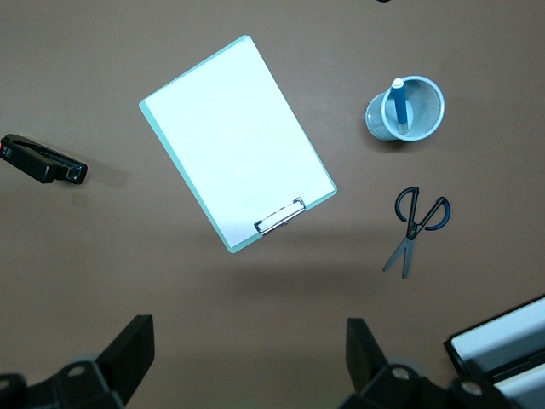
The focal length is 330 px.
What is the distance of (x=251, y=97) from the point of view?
1.839 ft

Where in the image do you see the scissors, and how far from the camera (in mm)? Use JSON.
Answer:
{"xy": [415, 225], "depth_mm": 577}

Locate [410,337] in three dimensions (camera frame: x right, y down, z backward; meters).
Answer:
(0.251, 0.243, -0.603)

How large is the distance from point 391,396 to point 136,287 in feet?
1.95

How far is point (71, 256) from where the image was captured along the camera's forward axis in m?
0.60

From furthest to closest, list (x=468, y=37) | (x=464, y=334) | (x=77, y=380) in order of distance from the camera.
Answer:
(x=464, y=334), (x=468, y=37), (x=77, y=380)

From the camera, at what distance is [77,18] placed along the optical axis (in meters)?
0.55

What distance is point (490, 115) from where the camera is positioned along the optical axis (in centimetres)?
55.5

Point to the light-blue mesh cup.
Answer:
[410, 109]

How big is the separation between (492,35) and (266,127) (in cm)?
40.4

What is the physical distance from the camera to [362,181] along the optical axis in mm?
574

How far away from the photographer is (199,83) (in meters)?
0.56

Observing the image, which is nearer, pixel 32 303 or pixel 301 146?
pixel 301 146

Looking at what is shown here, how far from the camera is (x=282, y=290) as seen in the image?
600 millimetres

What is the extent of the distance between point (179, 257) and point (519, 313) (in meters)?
0.61

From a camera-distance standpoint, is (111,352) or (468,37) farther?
(468,37)

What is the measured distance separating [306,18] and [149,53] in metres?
0.27

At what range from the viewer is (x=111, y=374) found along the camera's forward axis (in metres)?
0.11

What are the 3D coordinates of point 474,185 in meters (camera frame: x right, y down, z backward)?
(0.348, -0.036, -0.569)
